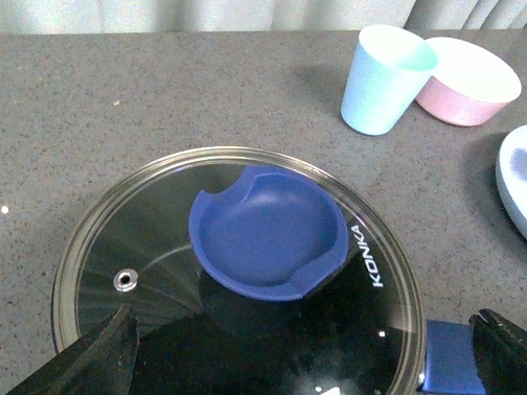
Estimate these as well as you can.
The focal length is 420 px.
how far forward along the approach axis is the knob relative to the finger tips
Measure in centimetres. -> Approximately 6.8 cm.
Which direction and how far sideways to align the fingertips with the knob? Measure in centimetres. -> 0.7 cm left.
